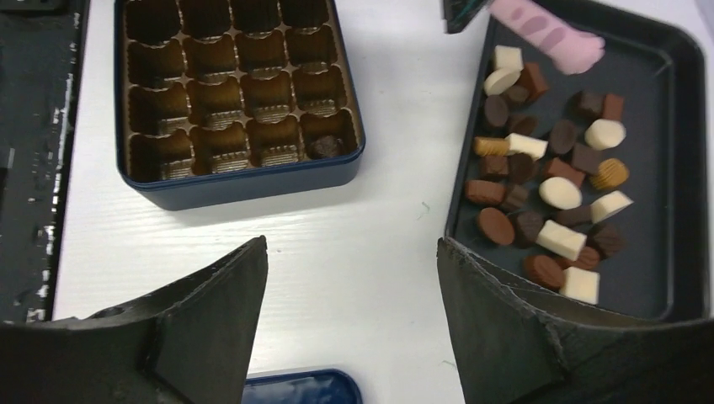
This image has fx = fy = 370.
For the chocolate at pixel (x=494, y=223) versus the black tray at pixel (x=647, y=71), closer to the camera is the chocolate.
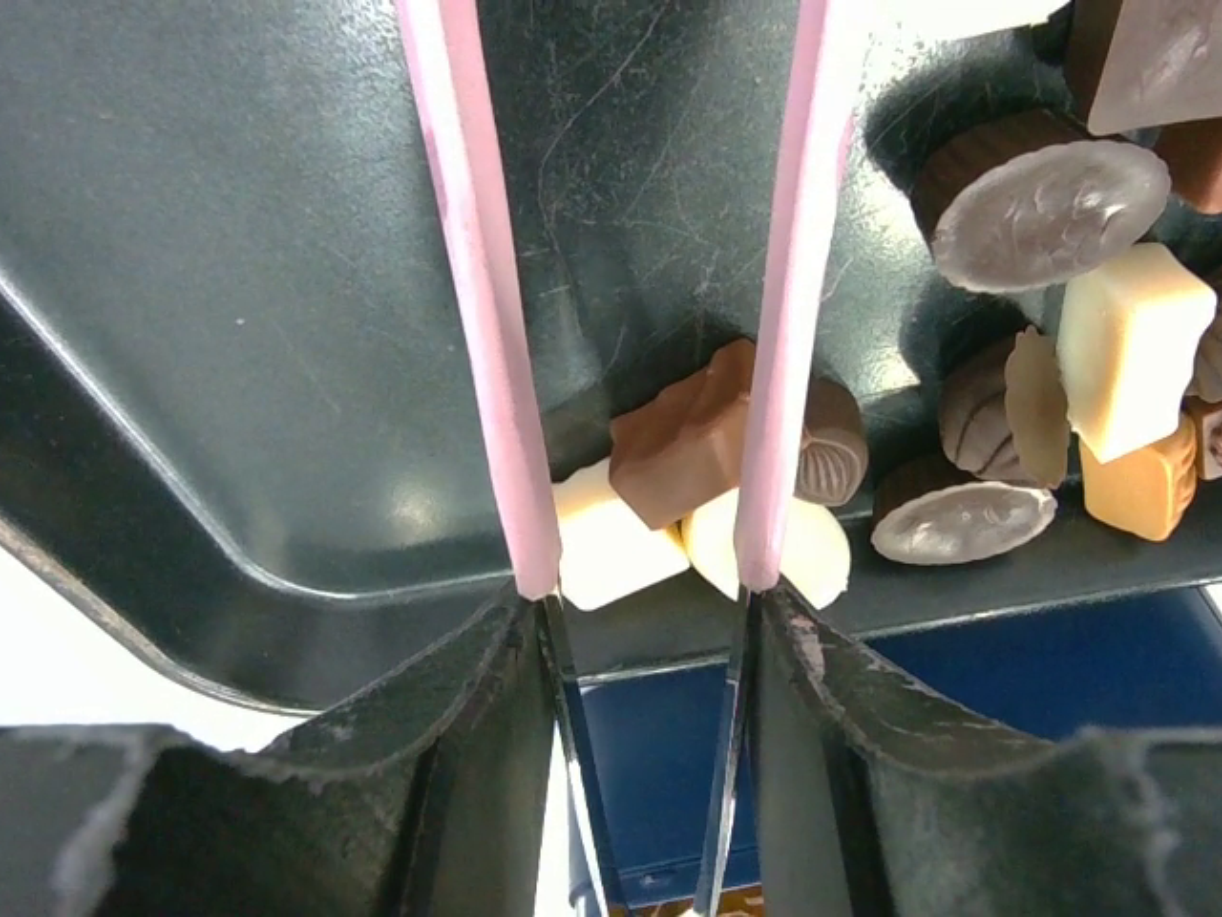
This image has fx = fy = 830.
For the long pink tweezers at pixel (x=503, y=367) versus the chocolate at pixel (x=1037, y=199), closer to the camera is the long pink tweezers.
